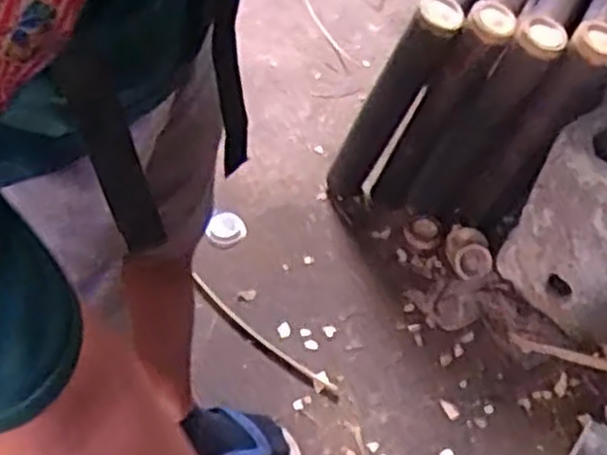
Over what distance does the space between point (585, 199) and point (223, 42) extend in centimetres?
78.3

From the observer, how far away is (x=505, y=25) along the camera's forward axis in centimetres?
121.0

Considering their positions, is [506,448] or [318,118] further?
[318,118]

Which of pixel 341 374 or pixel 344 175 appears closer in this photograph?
pixel 341 374

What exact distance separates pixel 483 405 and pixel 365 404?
20.0 centimetres

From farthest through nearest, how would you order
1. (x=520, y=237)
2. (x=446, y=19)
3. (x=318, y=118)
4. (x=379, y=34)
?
1. (x=379, y=34)
2. (x=318, y=118)
3. (x=520, y=237)
4. (x=446, y=19)

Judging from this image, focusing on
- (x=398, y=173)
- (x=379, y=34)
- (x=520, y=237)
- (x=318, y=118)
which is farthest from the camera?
(x=379, y=34)

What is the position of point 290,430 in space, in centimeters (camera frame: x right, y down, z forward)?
(-2.1, 33.7, 132.3)

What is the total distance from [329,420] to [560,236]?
48.6 centimetres

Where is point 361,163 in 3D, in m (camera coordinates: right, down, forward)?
(0.120, -0.132, 1.644)

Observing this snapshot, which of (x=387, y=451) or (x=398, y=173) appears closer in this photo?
(x=387, y=451)

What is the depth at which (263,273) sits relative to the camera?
1542 millimetres

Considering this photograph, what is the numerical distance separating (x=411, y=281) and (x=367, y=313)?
10.9 cm

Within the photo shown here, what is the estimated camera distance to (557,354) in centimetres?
139.7

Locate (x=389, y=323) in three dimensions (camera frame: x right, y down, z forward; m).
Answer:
(0.157, 0.175, 1.458)

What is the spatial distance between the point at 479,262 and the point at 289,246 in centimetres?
37.0

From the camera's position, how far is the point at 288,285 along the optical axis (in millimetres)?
1519

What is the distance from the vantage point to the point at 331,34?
2.006m

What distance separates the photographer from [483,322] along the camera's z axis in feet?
4.701

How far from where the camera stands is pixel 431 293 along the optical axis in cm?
148.2

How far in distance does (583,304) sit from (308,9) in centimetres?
108.8

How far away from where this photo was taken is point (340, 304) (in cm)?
148.3

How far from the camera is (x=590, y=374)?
4.523 ft
